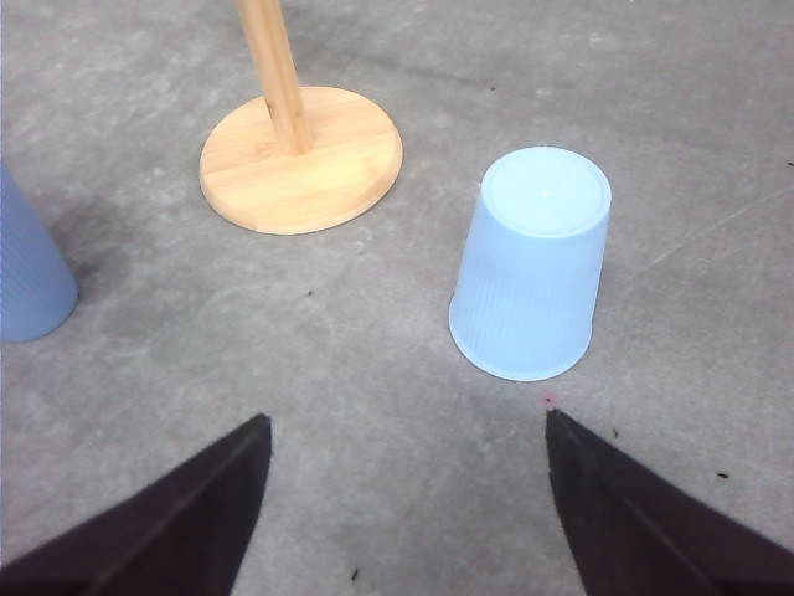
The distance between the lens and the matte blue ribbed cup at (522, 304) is 27 cm.
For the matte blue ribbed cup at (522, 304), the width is 7 cm.
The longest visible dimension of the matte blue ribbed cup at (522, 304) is 13 cm.
